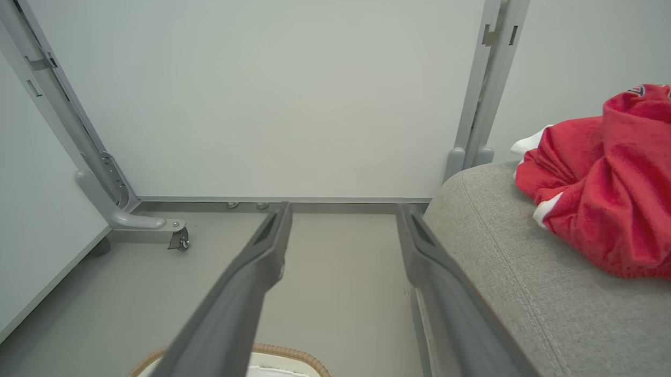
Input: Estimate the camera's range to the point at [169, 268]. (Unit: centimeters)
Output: ~66.2 cm.
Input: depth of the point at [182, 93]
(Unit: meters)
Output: ~0.614 m.
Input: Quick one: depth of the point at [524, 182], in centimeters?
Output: ~28.7 cm.
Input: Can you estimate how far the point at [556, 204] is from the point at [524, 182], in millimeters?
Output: ~65 mm.
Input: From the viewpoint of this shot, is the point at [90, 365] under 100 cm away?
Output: Yes.
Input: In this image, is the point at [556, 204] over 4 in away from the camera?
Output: Yes.
